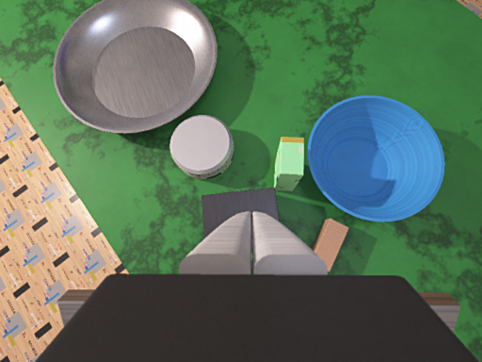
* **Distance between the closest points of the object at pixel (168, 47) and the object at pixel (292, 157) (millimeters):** 134 mm
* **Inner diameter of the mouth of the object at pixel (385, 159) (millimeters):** 150 mm
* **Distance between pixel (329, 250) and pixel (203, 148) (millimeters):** 202 mm
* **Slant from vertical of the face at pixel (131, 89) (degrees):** 90 degrees
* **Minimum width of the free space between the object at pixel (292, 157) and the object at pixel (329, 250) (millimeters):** 58 mm
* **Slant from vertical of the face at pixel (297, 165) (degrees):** 90 degrees
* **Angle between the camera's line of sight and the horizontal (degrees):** 76 degrees
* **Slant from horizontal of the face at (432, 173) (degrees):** 61 degrees
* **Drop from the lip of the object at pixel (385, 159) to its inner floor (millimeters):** 51 mm
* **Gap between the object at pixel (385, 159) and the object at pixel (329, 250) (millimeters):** 22 mm
